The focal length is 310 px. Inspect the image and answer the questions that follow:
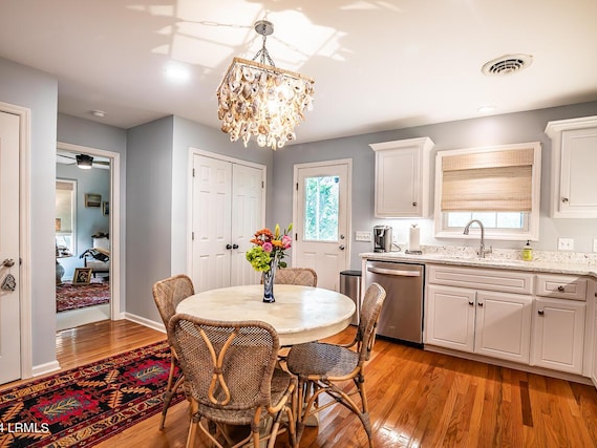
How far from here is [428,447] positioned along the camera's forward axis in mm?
1768

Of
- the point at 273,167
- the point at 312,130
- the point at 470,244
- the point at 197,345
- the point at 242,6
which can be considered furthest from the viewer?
the point at 273,167

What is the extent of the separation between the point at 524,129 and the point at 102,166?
7389mm

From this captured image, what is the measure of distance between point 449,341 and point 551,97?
2.43m

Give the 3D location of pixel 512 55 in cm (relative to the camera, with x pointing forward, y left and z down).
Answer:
(216, -148, -117)

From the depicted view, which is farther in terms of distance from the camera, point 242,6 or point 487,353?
point 487,353

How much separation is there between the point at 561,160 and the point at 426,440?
2609 millimetres

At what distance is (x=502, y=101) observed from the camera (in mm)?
2937

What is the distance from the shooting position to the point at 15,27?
200 cm

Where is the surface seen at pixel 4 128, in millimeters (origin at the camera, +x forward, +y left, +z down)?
(2370, 2206, -718)

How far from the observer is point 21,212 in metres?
2.45

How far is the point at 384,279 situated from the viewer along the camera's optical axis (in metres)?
3.34

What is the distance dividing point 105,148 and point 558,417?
5020 millimetres

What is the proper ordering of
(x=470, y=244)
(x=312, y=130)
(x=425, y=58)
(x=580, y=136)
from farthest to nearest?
(x=312, y=130), (x=470, y=244), (x=580, y=136), (x=425, y=58)

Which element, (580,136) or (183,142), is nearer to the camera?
(580,136)

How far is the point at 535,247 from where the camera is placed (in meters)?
3.11

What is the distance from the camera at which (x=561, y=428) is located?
1.94m

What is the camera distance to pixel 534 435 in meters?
1.87

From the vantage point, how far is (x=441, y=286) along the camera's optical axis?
10.0 ft

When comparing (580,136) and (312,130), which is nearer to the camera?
(580,136)

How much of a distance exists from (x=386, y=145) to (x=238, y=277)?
2590mm

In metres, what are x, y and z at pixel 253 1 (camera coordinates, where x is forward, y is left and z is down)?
(1.70, 0.24, -1.21)

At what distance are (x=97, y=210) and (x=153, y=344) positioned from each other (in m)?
5.58
